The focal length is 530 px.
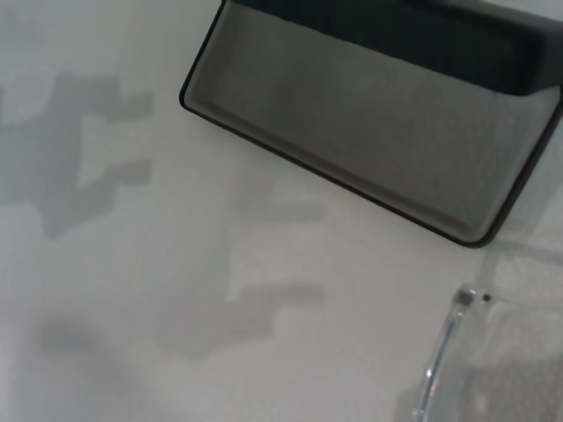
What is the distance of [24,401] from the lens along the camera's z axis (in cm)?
28.7

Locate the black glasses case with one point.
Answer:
(369, 132)

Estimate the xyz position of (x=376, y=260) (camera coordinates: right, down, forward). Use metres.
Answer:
(0.035, 0.019, 0.208)

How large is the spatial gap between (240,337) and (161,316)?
45 mm

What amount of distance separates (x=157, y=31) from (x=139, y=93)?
0.035 meters

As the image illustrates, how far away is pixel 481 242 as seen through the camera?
0.189m

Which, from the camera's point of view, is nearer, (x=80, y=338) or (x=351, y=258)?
(x=351, y=258)

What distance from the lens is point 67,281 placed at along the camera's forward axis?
0.288 m

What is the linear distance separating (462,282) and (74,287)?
0.653 feet

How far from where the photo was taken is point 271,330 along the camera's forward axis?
0.735 feet

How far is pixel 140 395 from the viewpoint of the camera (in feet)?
0.820

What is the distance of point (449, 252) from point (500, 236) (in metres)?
0.018

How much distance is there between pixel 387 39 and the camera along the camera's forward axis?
5.60 inches

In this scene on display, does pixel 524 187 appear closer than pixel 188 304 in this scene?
Yes

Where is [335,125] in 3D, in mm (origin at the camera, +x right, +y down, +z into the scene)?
(20, -37, 223)

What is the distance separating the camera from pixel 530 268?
183 mm

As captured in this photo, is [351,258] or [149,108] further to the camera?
[149,108]

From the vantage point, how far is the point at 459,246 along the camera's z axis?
0.638 feet
